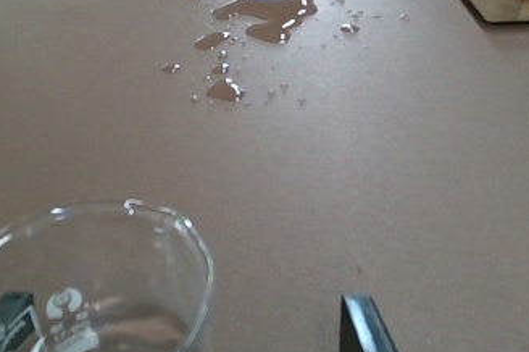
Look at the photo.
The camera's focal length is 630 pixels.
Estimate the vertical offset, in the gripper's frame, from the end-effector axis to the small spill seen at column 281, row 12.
up: 8.0 centimeters
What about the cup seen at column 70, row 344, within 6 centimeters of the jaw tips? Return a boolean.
true
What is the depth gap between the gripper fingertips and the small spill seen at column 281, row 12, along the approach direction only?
19.3 centimeters
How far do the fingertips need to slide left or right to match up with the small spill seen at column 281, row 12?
right: 3.9 centimeters
